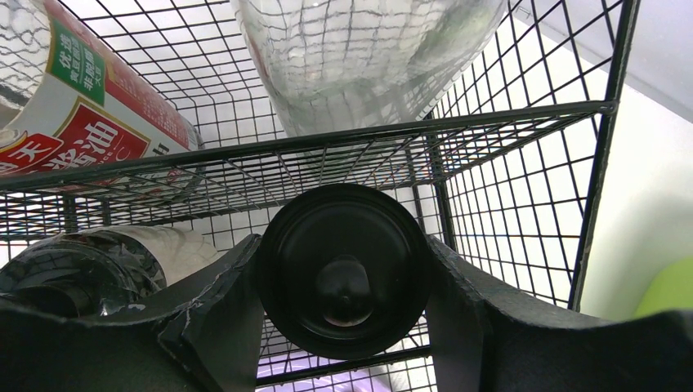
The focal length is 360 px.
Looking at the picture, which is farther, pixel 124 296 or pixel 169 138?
pixel 169 138

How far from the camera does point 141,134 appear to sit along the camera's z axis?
5.88 inches

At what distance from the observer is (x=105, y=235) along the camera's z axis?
146 mm

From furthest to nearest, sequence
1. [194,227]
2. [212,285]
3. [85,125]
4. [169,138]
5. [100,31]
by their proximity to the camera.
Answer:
[100,31]
[194,227]
[169,138]
[85,125]
[212,285]

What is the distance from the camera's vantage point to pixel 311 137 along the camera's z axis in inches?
3.70

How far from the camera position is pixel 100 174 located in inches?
3.49

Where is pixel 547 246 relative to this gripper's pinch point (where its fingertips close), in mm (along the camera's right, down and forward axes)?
(171, 22, 154)

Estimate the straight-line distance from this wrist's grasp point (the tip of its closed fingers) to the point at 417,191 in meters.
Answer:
0.15

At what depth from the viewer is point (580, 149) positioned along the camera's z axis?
12.38 inches

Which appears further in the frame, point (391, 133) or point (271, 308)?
point (271, 308)

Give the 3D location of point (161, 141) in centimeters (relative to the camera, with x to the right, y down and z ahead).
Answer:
(-9.1, -2.8, 16.8)

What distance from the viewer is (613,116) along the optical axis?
101mm

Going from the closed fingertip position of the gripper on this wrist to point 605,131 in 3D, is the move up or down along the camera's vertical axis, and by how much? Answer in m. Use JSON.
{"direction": "up", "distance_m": 0.038}

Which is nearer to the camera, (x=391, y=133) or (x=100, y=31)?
(x=391, y=133)

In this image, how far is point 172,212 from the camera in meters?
0.24

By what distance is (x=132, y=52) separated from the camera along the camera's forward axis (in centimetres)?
28.5

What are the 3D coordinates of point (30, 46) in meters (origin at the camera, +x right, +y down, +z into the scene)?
(-0.086, -0.041, 0.094)

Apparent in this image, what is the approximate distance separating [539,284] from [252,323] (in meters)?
0.27

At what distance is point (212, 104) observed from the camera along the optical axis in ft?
0.93

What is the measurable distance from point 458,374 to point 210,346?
0.06 meters

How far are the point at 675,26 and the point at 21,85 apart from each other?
41.1cm

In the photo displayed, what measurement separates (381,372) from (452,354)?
0.18 metres

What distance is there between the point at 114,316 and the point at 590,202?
0.438ft

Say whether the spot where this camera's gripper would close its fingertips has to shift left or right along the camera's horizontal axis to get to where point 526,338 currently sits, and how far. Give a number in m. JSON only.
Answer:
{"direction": "right", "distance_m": 0.030}

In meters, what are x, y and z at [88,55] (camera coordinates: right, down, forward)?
(-0.087, -0.048, 0.116)

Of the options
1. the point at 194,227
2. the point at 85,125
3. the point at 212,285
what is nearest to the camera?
the point at 212,285

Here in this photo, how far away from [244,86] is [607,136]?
0.863 ft
